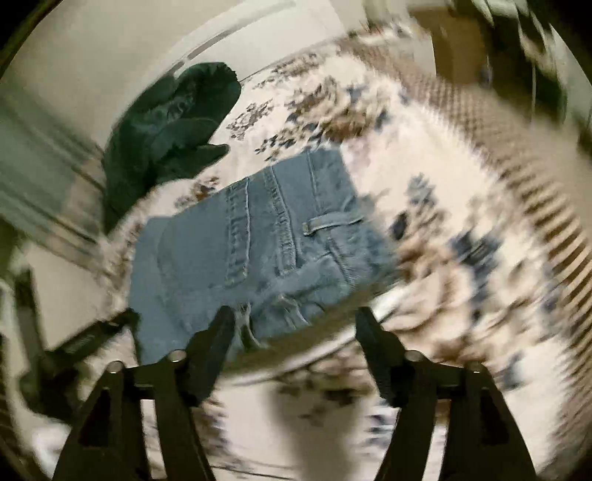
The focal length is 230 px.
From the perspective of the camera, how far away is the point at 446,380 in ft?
0.190

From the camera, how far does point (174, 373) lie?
0.069 meters

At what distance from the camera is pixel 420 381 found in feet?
0.196

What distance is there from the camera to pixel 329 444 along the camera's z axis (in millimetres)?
284
